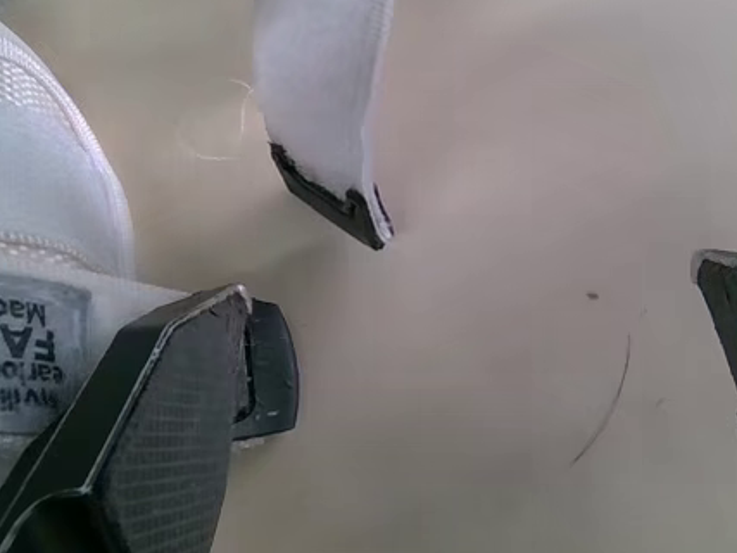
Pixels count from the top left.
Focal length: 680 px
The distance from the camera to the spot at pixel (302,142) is 4.2 inches.
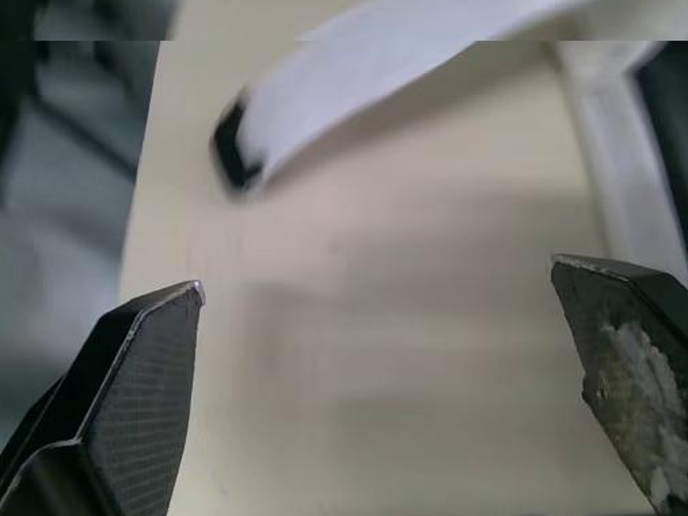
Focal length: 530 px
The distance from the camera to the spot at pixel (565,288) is 3.9 inches.
